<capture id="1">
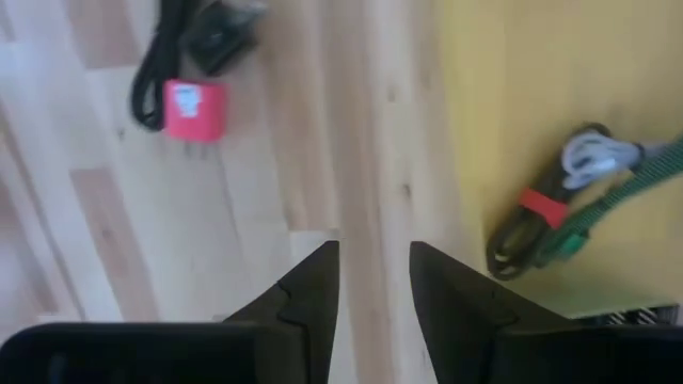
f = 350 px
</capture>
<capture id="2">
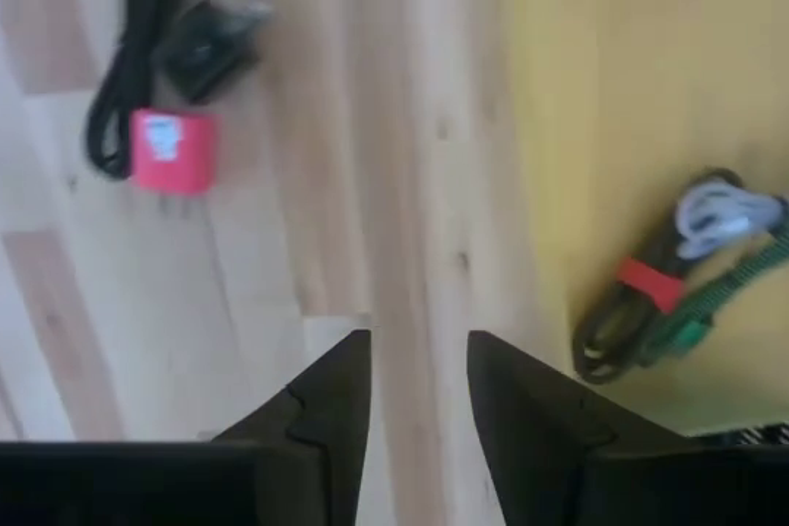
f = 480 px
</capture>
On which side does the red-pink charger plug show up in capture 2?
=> Left
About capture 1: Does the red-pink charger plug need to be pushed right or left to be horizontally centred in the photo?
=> Right
